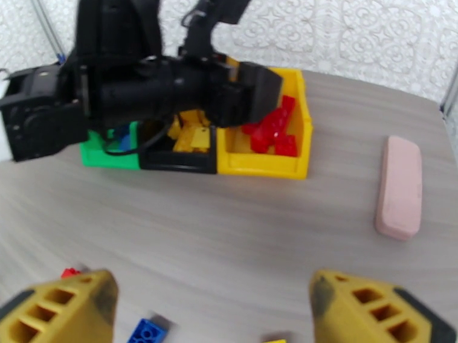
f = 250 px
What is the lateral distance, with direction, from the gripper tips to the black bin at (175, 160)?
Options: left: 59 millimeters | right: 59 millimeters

left: 59 millimeters

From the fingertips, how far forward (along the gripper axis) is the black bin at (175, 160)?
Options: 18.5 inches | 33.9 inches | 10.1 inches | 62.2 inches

10.1 inches

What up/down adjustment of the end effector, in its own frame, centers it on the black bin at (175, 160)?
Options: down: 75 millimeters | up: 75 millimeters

down: 75 millimeters

